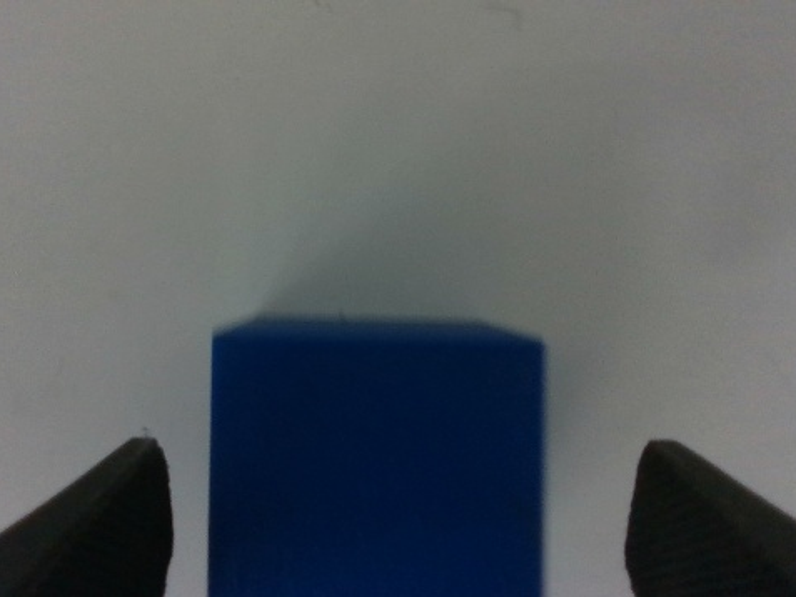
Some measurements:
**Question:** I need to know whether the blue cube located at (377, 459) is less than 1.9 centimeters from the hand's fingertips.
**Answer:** Yes.

